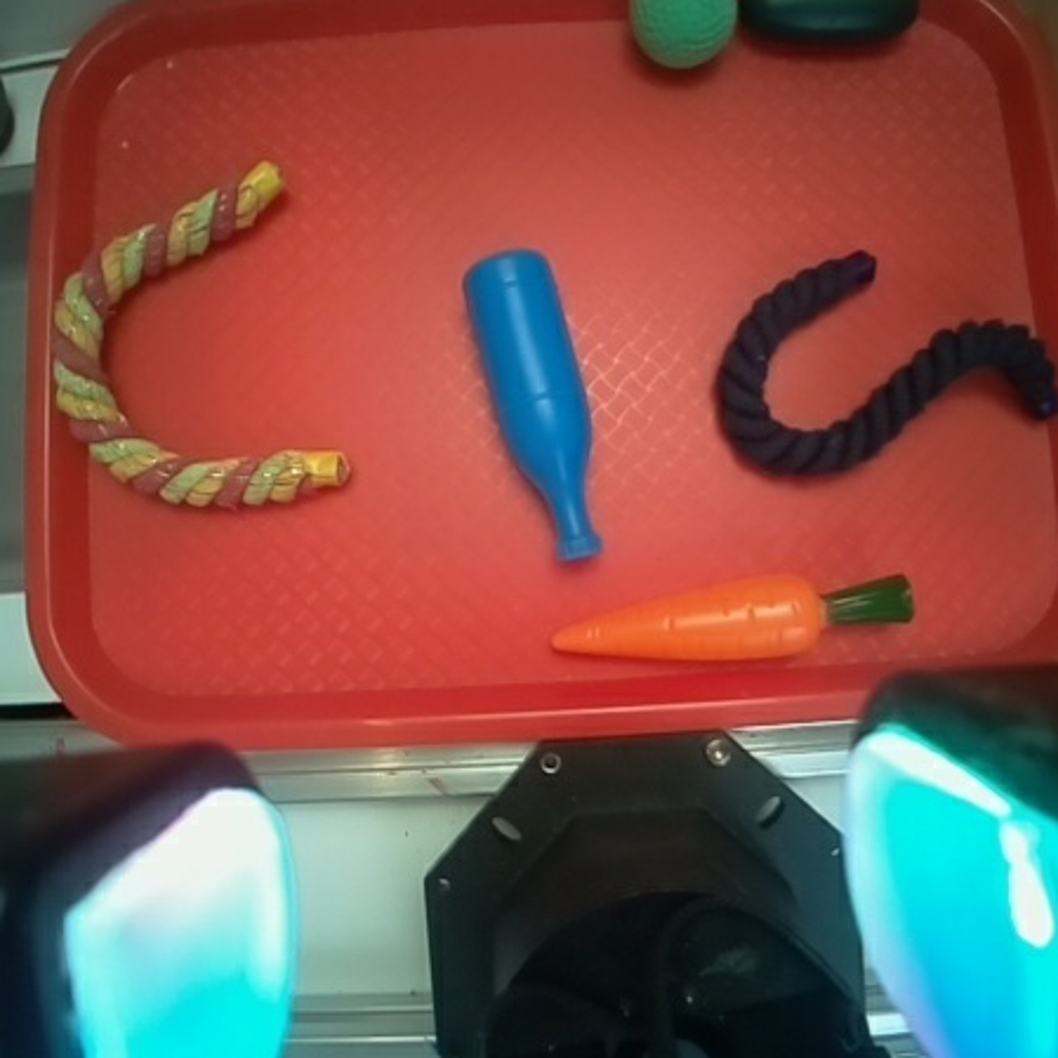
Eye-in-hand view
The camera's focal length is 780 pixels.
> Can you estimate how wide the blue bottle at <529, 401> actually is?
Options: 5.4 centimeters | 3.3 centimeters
3.3 centimeters
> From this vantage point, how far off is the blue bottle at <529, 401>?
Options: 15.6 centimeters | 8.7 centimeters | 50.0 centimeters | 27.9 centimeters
27.9 centimeters
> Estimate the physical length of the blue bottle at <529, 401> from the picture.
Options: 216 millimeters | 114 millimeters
114 millimeters
